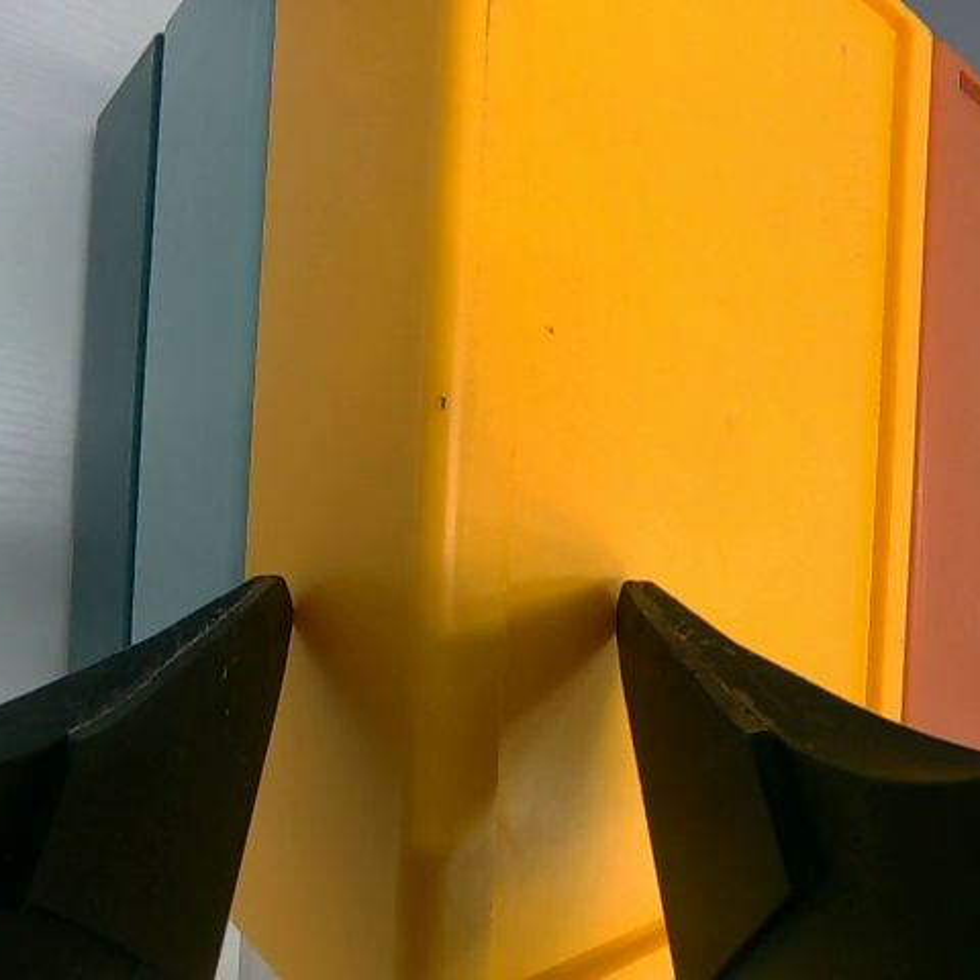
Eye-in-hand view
How far must the fingertips go to be at the yellow box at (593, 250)? Use a full sentence.
=> From the end effector fingertips to the yellow box it is 67 millimetres.
